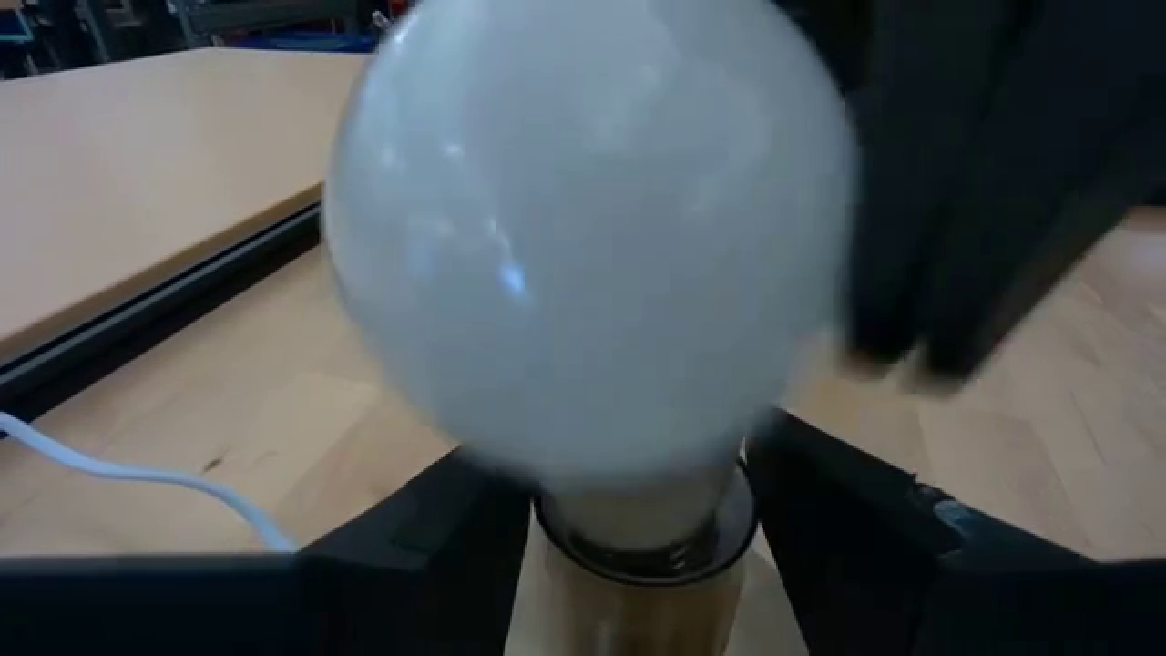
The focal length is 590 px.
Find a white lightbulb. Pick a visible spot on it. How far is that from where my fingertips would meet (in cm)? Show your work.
Where the fingertips would meet: at (641, 436), depth ≈ 11.0 cm
White lightbulb: at (589, 192), depth ≈ 5.2 cm
Ahead = object depth - fingertip depth = 5.2 - 11.0 = -5.8 cm
Right of the fingertips ≈ -1.0 cm
Down from the fingertips ≈ -3.2 cm
Total distance = √(ahead² + right² + down²) = √((-5.8)² + (-1.0)² + (-3.2)²) = 6.7 cm
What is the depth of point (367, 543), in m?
0.060
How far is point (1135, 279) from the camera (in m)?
0.335
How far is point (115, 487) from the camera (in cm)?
20.8
